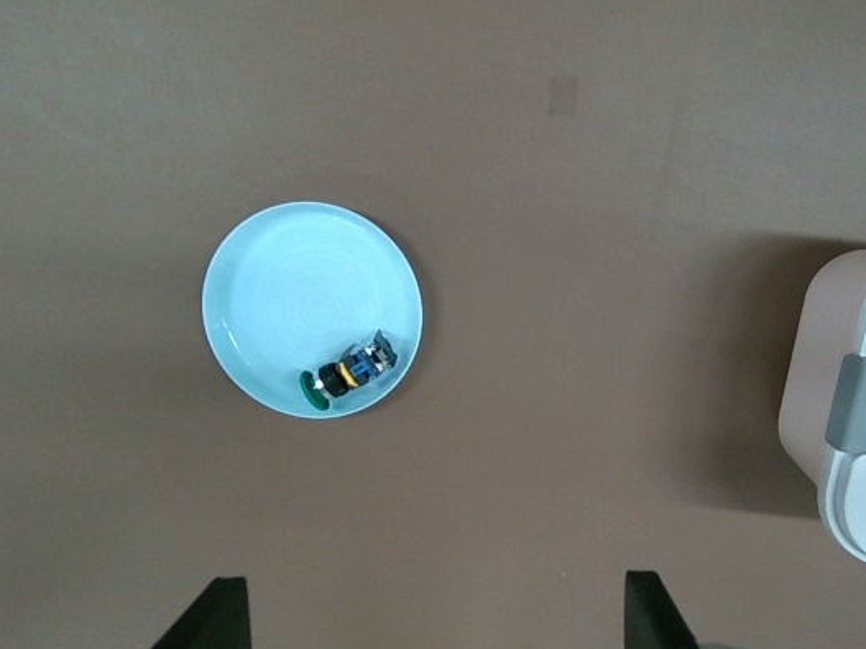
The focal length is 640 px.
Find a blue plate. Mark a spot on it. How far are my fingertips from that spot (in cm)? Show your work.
Where the fingertips would meet: pixel (441, 586), depth ≈ 16.4 cm
Blue plate: pixel (306, 276), depth ≈ 54.0 cm
Forward = object depth − fingertip depth = 54.0 − 16.4 = 37.6 cm
Right of the fingertips ≈ -13.8 cm
Down from the fingertips ≈ -12.1 cm
Straight-line distance = √(forward² + right² + down²) = √(37.6² + (-13.8)² + (-12.1)²) = 41.8 cm
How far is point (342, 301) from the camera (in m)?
0.546
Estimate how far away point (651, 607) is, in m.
0.129
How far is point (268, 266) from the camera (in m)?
0.537
